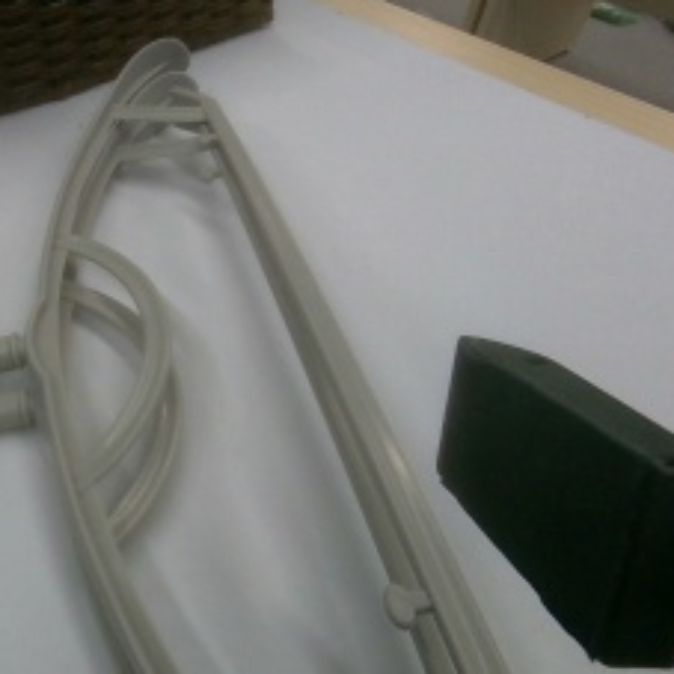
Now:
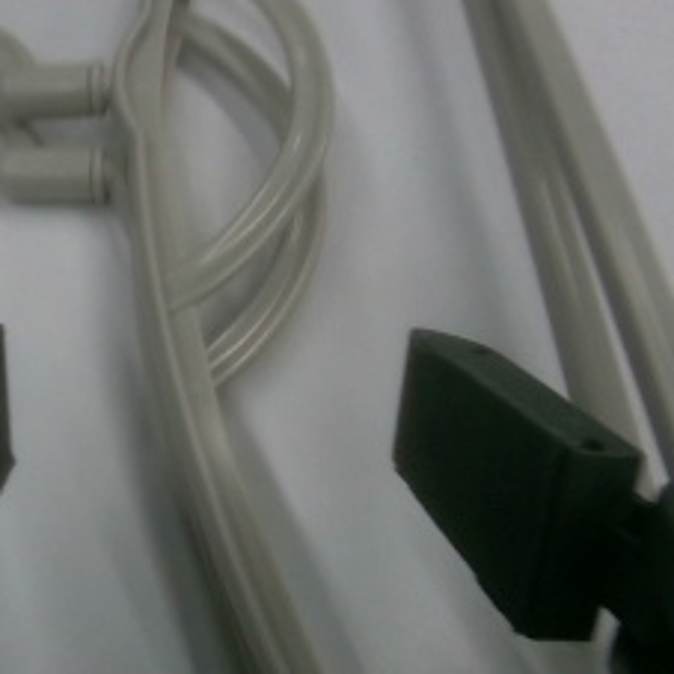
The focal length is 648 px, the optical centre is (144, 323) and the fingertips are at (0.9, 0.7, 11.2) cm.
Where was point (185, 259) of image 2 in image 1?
[87, 455]
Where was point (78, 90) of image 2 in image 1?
[3, 354]
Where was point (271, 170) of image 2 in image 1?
[140, 373]
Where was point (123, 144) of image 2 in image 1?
[36, 383]
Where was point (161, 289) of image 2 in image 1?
[70, 478]
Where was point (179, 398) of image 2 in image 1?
[89, 549]
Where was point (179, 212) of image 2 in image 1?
[82, 421]
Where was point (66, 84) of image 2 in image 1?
out of view
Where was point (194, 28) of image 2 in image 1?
[80, 295]
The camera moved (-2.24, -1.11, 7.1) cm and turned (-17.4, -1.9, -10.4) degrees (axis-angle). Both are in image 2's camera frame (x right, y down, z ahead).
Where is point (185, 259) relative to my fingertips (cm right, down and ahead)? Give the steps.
Same point in image 1: (87, 455)
Lens distortion: small
With the camera's turn undone = (87, 455) rotated by (17.4, 1.9, 10.4) degrees = (104, 247)
Shift in x = 104 - 185 = -81 px
Pixels from centre = 104 - 144 = -40 px
Depth = (focal length * move right - pixels from centre * move ahead) / shift = (648 * (-2.24) - (-40) * 7.1) / (-81) = (-1451.52 - (-284)) / (-81) = -1167.52 / (-81) = 14.4 cm
Right of the camera = (x - centre x) * depth / focal length = (185 - 144) * 14.4 / 648 = 0.9 cm
Down from the camera = (y - centre y) * depth / focal length = (259 - 323) * 14.4 / 648 = -1.4 cm
From the fingertips = (right, down, depth) - fingertips = (0.9, -1.4, 14.4) - (0.9, 0.7, 11.2) = (0.0, -2.1, 3.2) cm
Is that point where the fingertips would close? no
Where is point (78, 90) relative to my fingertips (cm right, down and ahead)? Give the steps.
Same point in image 1: (3, 354)
Lens distortion: small
With the camera's turn undone = (3, 354) rotated by (17.4, 1.9, 10.4) degrees = (35, 130)
Shift in x = 35 - 78 = -43 px
Pixels from centre = 35 - 144 = -109 px
Depth = (focal length * move right - pixels from centre * move ahead) / shift = (648 * (-2.24) - (-109) * 7.1) / (-43) = (-1451.52 - (-773.9)) / (-43) = -677.62 / (-43) = 15.8 cm
Right of the camera = (x - centre x) * depth / focal length = (78 - 144) * 15.8 / 648 = -1.6 cm
Down from the camera = (y - centre y) * depth / focal length = (90 - 323) * 15.8 / 648 = -5.7 cm
From the fingertips = (right, down, depth) - fingertips = (-1.6, -5.7, 15.8) - (0.9, 0.7, 11.2) = (-2.5, -6.4, 4.6) cm
Is that point where the fingertips would close? no
